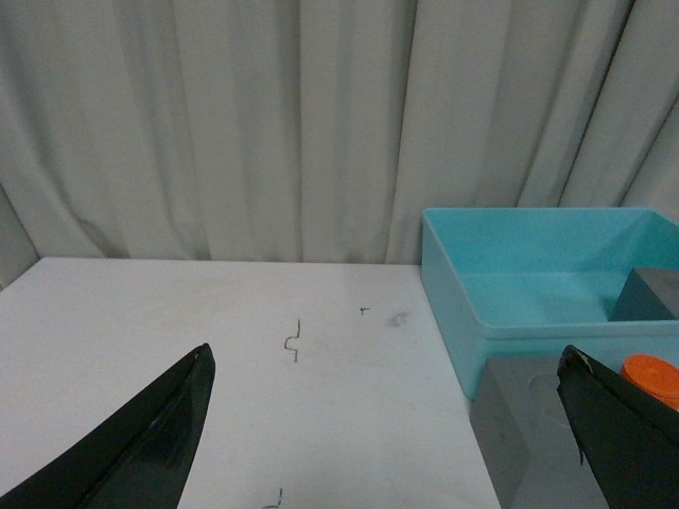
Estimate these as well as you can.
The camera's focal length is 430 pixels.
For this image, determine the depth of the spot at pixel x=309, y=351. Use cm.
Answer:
~46.5 cm.
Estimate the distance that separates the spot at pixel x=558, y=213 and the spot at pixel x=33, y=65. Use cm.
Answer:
~65.4 cm.
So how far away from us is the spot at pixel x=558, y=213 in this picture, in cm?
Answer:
~55.4 cm.
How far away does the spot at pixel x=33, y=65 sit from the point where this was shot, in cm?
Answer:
~46.7 cm.
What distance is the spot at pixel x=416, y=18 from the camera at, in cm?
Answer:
~42.4 cm.
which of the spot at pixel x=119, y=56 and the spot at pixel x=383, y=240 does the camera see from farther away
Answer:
The spot at pixel x=383, y=240.
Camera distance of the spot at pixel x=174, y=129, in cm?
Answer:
~50.8 cm.
